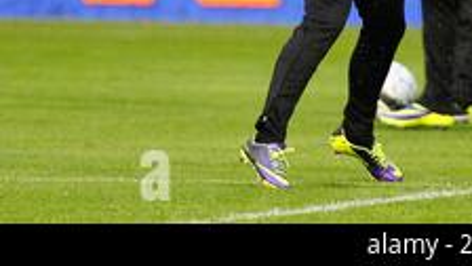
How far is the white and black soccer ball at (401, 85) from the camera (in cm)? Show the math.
Opposite edges: (398, 61), (398, 108)
Real span: about 28.0 cm
Span in the image = 108 - 61 = 47 px
Focal length: about 2410 px
Depth = focal length * real span / span in the image = 2410 * 28.0 / 47 = 1435.7 cm
